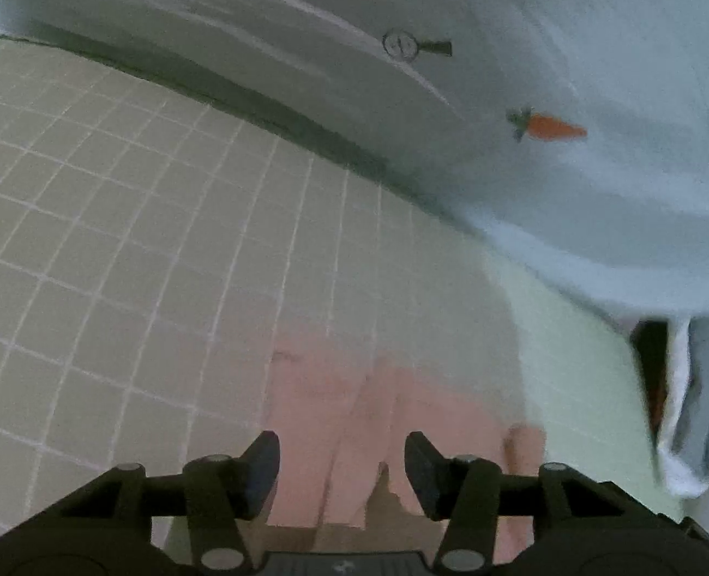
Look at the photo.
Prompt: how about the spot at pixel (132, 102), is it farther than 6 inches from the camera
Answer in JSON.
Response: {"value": true}

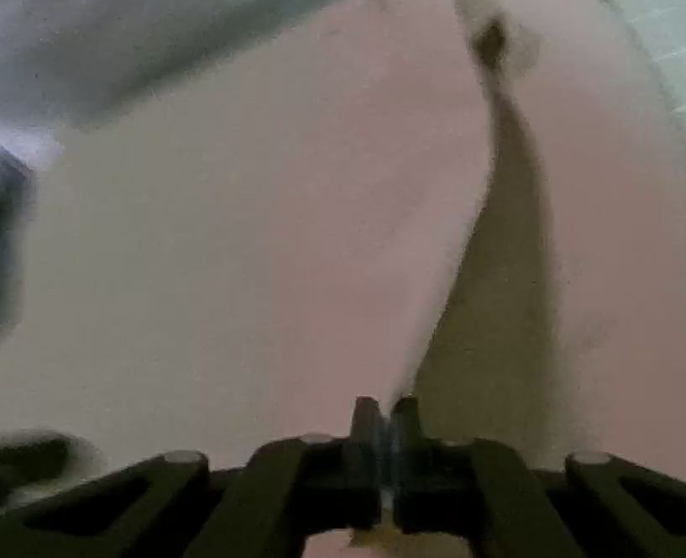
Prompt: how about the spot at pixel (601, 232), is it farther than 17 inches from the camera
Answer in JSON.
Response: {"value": false}

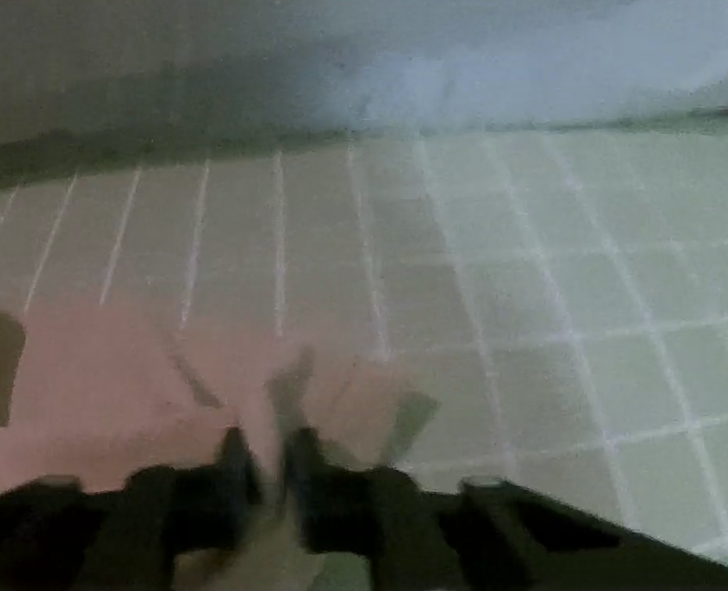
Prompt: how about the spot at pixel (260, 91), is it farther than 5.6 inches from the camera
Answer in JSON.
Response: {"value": true}

